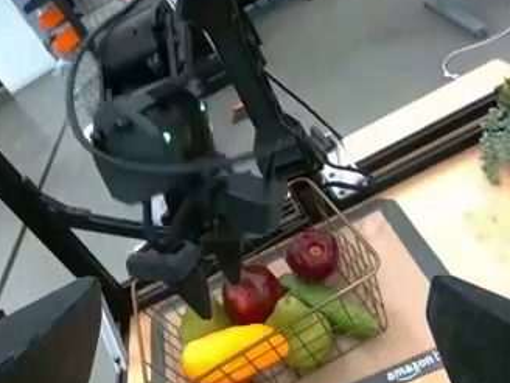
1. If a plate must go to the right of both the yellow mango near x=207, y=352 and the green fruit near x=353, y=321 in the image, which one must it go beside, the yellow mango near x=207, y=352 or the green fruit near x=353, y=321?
The green fruit.
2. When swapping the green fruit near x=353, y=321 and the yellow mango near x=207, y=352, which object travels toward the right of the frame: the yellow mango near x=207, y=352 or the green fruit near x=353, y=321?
The yellow mango.
